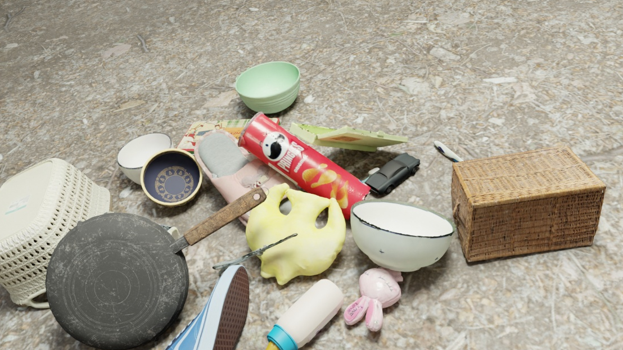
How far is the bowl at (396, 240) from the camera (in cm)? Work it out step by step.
Edge pixels: (350, 221), (450, 244)
Actual span parallel to the image plane ≈ 15.3 cm
Span in the image = √((450 − 350)² + (244 − 221)²) = 103 px
Focal length ≈ 520 px
Distance = focal length × actual span ÷ span in the image = 520 × 15.3 ÷ 103 = 77.2 cm
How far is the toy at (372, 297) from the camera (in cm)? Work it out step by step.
Edge pixels: (396, 271), (370, 330)
Actual span parallel to the image plane ≈ 9.2 cm
Span in the image = √((396 − 370)² + (330 − 271)²) = 64 px
Distance = focal length × actual span ÷ span in the image = 520 × 9.2 ÷ 64 = 74.8 cm
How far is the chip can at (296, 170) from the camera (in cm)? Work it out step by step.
Edge pixels: (247, 122), (361, 200)
Actual span parallel to the image plane ≈ 23.4 cm
Span in the image = √((361 − 247)² + (200 − 122)²) = 138 px
Distance = focal length × actual span ÷ span in the image = 520 × 23.4 ÷ 138 = 88.2 cm
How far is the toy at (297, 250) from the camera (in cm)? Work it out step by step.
Edge pixels: (284, 183), (284, 284)
Actual span parallel to the image plane ≈ 16.1 cm
Span in the image = 284 − 183 = 101 px
Distance = focal length × actual span ÷ span in the image = 520 × 16.1 ÷ 101 = 82.9 cm
